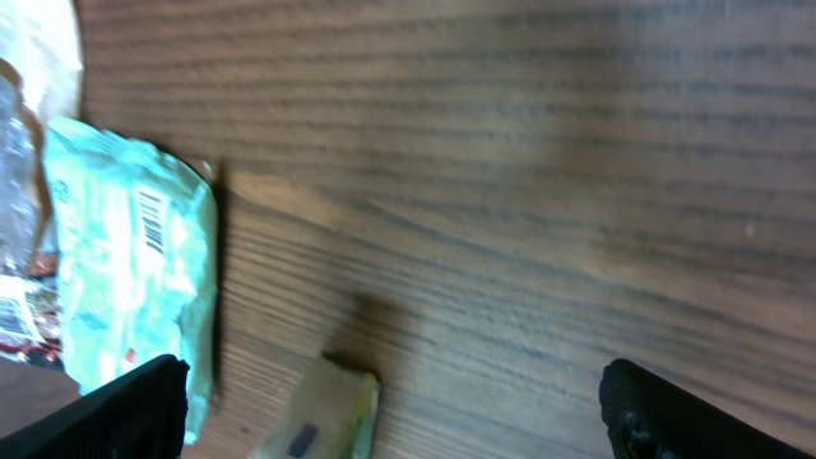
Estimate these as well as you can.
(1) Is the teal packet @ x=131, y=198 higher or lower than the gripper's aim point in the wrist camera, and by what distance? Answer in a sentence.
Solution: In the eye-in-hand camera, the up/down gap between the gripper's aim and the teal packet @ x=131, y=198 is 19 millimeters up.
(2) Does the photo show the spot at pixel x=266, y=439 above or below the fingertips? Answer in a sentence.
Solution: In the photo, the spot at pixel x=266, y=439 is below the fingertips.
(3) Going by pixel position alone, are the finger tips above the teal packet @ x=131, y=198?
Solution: No.
